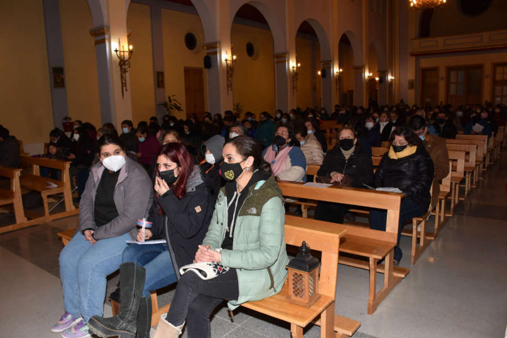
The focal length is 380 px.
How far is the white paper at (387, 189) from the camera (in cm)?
359.6
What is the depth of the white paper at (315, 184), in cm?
380.7
